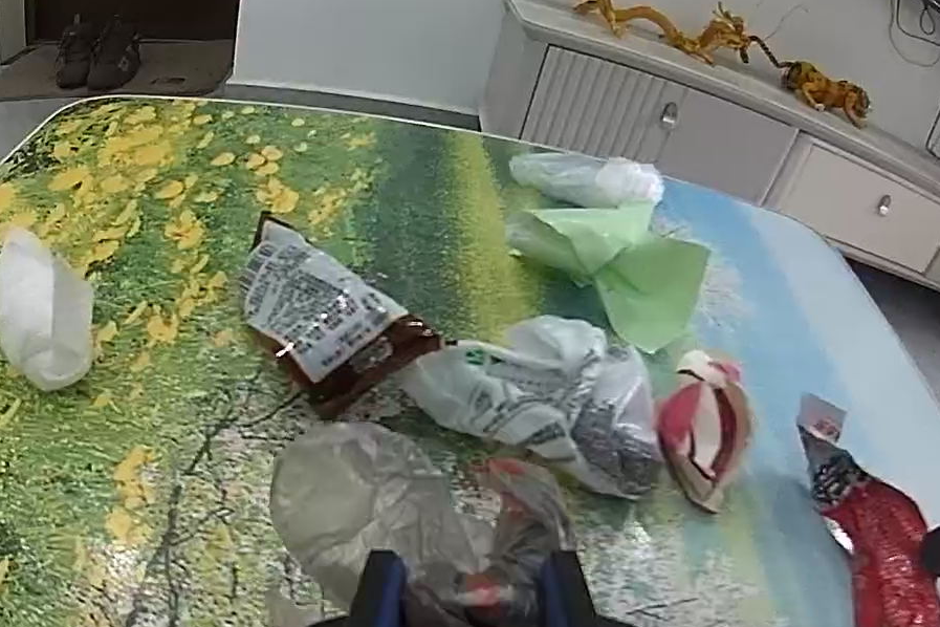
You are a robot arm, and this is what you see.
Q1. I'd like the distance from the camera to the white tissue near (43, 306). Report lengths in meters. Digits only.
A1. 0.181

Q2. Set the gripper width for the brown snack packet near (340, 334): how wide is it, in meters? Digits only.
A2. 0.039

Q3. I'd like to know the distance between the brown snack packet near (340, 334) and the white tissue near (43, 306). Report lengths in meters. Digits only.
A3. 0.105

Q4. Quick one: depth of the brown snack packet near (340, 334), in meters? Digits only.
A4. 0.202

